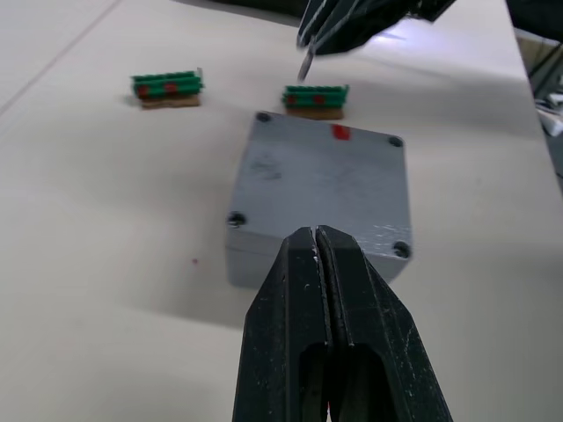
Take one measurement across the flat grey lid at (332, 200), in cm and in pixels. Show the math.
Physical size ≈ 7.2 cm
Opposite edges: (230, 200), (408, 200)
Size in the image = 408 - 230 = 178 px
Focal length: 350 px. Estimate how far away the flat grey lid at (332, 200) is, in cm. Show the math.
Distance = focal length * physical size / size in the image = 350 * 7.2 / 178 = 14.2 cm
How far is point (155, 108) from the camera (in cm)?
22.6
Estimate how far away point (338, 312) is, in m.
0.061
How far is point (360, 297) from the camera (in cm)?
6.4
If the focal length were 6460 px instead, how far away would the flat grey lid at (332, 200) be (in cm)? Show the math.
Distance = focal length * physical size / size in the image = 6460 * 7.2 / 178 = 261.3 cm
